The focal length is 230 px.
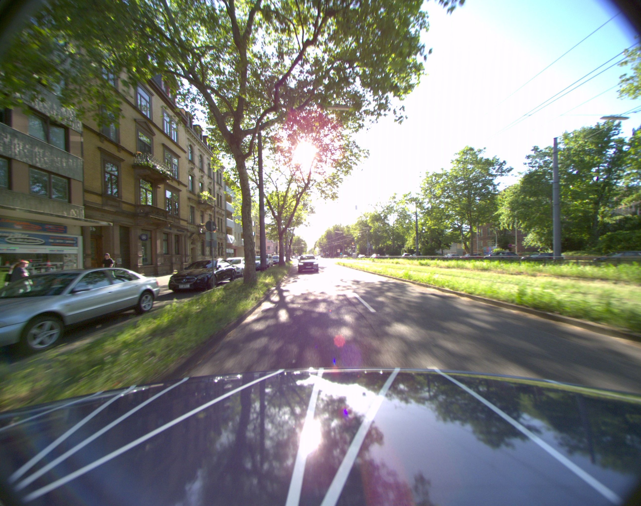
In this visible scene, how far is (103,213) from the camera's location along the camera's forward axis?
14389mm

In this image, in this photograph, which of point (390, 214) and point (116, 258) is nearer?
point (116, 258)

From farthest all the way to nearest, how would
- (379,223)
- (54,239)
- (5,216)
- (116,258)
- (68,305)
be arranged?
(379,223) → (116,258) → (54,239) → (5,216) → (68,305)

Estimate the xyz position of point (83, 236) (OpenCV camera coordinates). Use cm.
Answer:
(-1369, -108, 1291)

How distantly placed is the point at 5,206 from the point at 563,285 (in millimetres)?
23219

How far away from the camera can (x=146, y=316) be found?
21.5ft

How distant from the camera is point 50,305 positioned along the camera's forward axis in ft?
13.9

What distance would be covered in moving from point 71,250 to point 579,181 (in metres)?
39.3

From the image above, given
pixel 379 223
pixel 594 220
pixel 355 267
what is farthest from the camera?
pixel 379 223

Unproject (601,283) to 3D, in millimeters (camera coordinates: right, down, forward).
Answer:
(10986, 1110, 8849)

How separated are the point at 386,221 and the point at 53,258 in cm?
5563

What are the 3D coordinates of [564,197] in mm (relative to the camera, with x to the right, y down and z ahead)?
(24822, -5961, 23046)

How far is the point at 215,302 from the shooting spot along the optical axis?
7669mm

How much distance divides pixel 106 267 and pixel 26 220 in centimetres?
393

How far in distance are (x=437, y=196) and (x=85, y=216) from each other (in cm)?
3986

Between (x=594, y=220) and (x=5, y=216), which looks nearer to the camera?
(x=5, y=216)

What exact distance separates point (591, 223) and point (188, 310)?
2165 inches

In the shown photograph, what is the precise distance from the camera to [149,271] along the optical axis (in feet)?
61.1

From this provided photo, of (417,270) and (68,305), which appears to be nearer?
(68,305)

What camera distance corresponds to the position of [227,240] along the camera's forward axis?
3729 centimetres

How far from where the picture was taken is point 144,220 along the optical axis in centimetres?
1712

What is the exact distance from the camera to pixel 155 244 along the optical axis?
19.3 metres

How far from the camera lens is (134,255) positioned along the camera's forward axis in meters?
17.0
